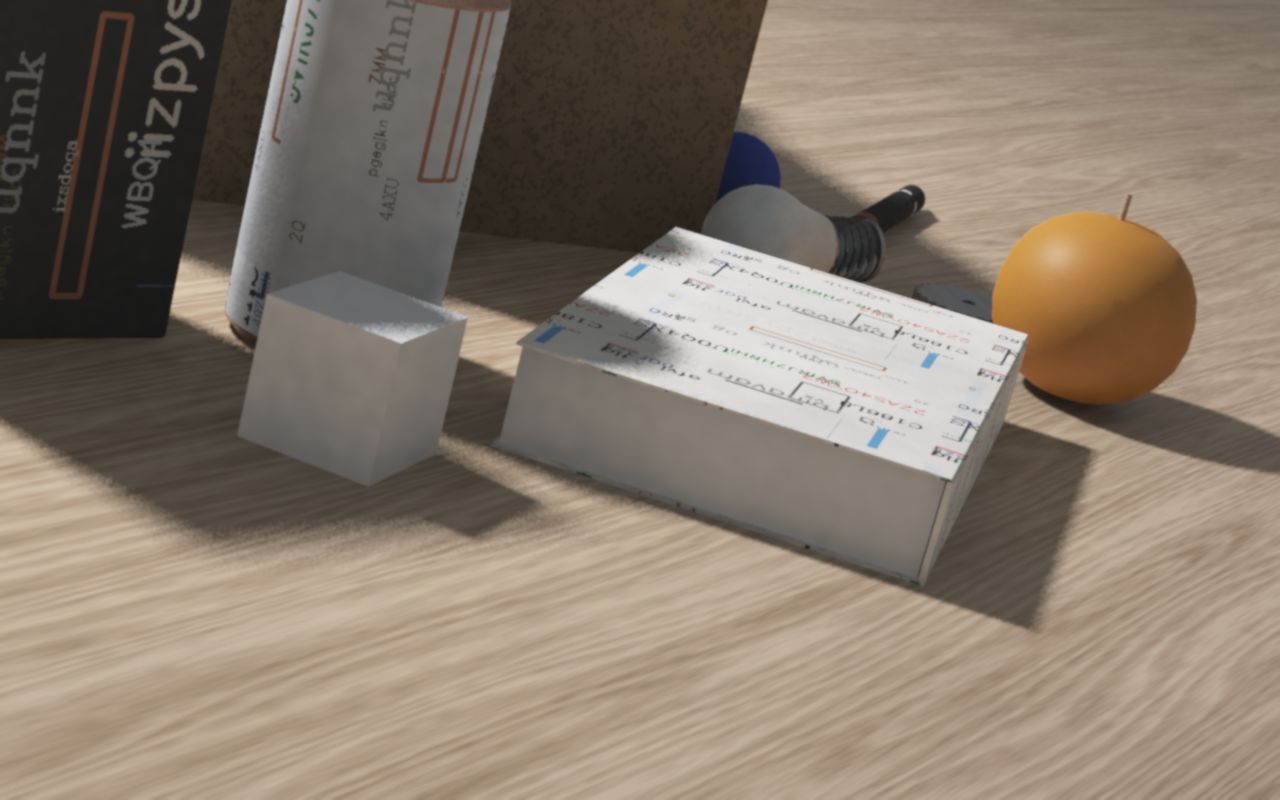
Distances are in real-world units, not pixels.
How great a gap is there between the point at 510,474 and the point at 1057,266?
0.919ft

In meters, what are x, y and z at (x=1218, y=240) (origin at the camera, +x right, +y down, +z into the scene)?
(0.301, -0.083, 1.340)

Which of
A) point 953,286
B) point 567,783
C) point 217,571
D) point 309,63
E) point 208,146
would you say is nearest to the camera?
point 567,783

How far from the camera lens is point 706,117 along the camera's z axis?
1.008 meters

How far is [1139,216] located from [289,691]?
86.4 cm

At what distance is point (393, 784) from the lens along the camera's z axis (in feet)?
1.775

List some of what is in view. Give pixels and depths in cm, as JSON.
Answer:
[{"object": "marker", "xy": [895, 207], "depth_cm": 116.1}, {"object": "block", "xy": [351, 376], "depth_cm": 69.7}]

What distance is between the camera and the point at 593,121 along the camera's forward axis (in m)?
0.988

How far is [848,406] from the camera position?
30.27 inches

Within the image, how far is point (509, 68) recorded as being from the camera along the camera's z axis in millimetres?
965

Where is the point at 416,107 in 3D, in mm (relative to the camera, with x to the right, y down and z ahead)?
(-66, -86, 761)

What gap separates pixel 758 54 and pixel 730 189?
0.480 meters

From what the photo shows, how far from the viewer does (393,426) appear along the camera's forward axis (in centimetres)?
70.4

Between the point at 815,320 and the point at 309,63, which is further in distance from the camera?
the point at 815,320

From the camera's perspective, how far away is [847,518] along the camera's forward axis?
73.8 cm

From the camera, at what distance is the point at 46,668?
55.3cm

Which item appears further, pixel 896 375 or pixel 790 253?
pixel 790 253

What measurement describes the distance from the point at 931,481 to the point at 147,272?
0.239 metres
